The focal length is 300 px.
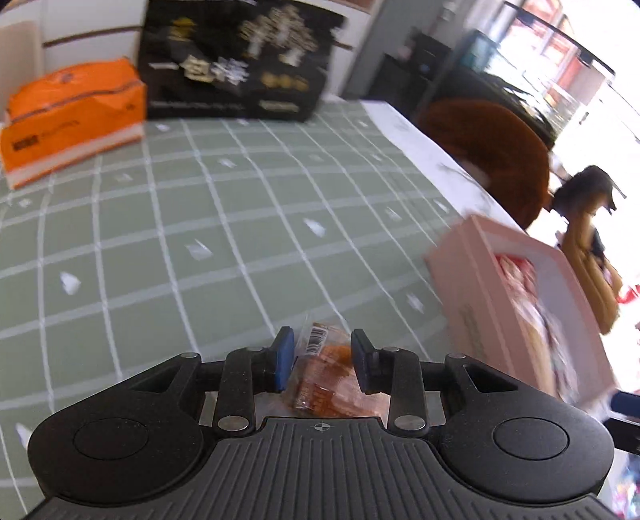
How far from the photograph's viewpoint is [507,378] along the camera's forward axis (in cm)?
7.3

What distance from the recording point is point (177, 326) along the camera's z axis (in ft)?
0.512

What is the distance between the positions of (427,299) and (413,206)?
0.125 m

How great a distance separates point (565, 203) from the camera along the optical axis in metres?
1.441

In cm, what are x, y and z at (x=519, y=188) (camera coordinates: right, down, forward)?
(60.4, -23.1, 73.9)

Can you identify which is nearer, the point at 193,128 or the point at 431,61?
the point at 193,128

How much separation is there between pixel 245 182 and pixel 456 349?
226 mm

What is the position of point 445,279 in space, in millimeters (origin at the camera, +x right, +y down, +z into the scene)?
(112, 14, 251)

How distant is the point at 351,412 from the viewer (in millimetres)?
132

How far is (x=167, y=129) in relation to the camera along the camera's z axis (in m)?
0.261

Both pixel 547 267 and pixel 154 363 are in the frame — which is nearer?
pixel 154 363

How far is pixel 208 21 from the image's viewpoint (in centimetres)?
21.1

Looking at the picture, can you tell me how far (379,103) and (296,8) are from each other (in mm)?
274

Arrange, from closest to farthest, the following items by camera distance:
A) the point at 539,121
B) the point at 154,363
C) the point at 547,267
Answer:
the point at 154,363
the point at 547,267
the point at 539,121

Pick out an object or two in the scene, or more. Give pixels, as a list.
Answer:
- clear wrapper [328,380]

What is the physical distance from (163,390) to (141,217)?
157mm

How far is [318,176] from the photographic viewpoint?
0.290 metres

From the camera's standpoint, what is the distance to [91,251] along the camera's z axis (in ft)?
0.518
